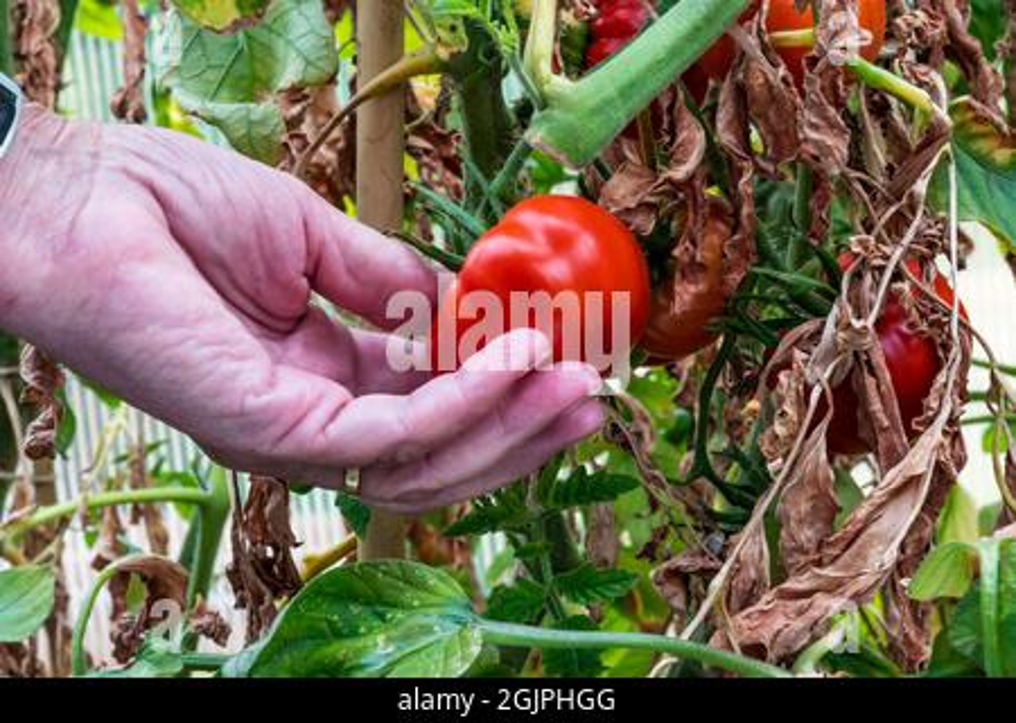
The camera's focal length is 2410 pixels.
Operator: Tell me how far into the scene the ripe red tomato at (556, 279) sits, measured from the camera.
Robot: 75.0 centimeters.
Operator: what depth is the green leaf at (369, 626) at
Robot: 74.9 centimeters.
Operator: Is the surface at (538, 71) at less than 200 centimeters from the camera?
Robot: Yes.
